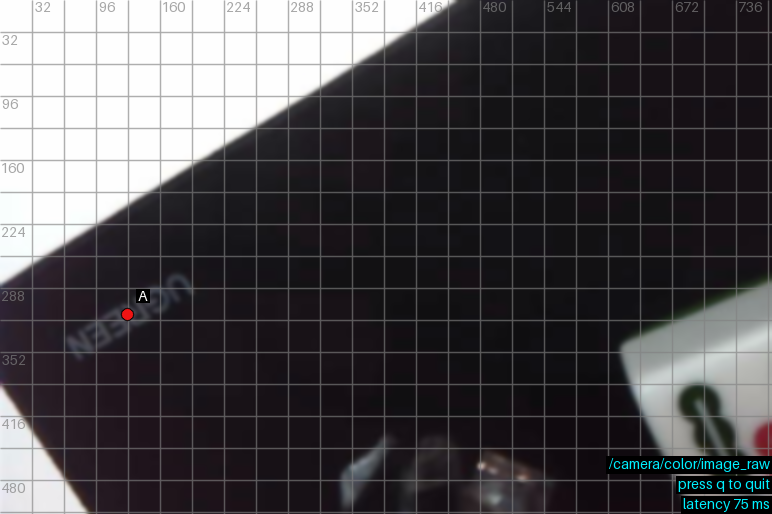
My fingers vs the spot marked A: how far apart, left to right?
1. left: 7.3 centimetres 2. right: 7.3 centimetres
1. left: 7.3 centimetres
